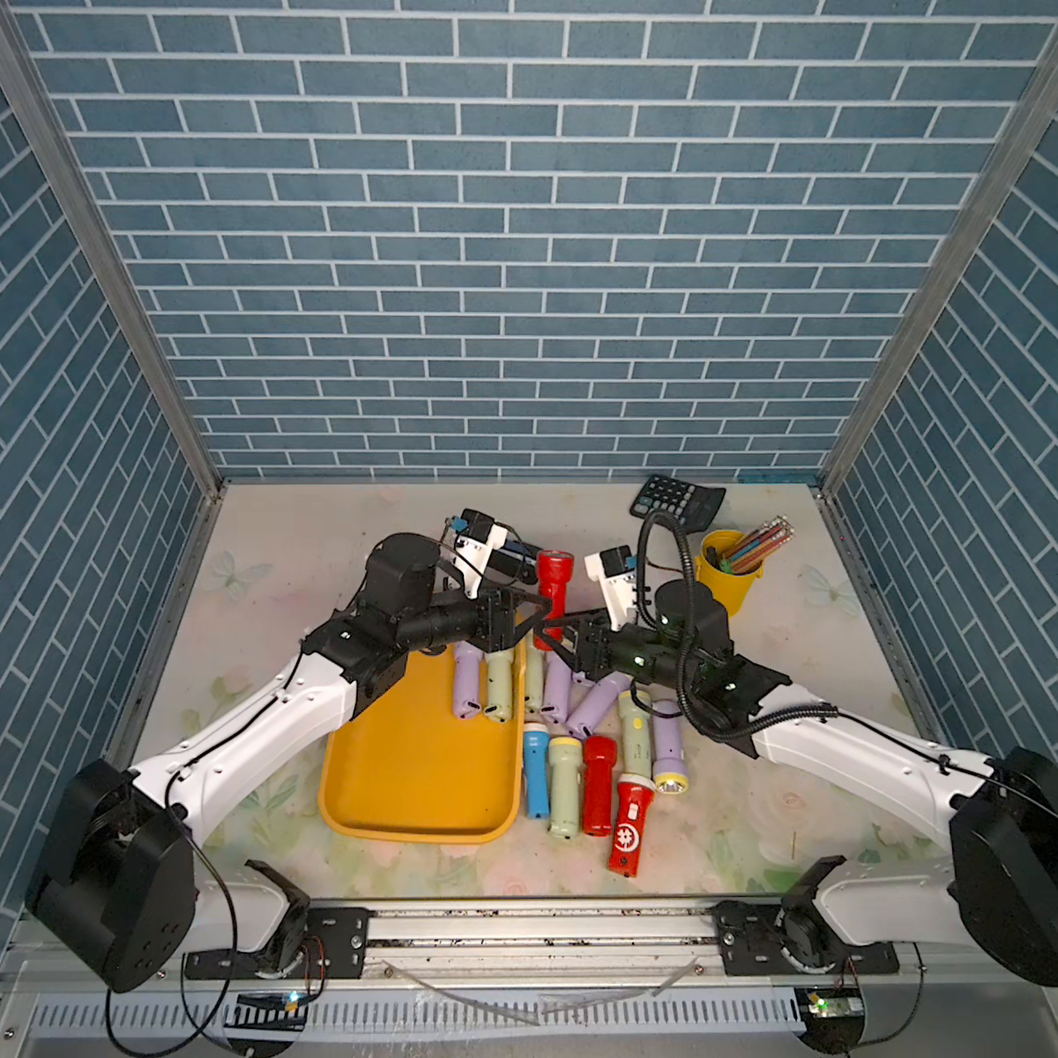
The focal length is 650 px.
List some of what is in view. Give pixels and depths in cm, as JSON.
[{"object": "black desk calculator", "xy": [681, 505], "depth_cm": 117.7}, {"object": "coloured pens bundle", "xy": [747, 555], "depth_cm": 97.8}, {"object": "blue flashlight", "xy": [538, 736], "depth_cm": 88.2}, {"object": "green flashlight", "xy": [564, 753], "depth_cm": 86.5}, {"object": "red flashlight lower plain", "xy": [598, 770], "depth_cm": 86.3}, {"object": "red flashlight white logo", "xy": [634, 799], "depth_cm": 83.2}]
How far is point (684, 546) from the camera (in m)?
0.589
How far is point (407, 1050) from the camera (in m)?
0.687
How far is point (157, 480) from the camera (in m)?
1.103
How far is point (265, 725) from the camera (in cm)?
50.3
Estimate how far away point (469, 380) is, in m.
1.111
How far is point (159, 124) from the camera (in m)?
0.814
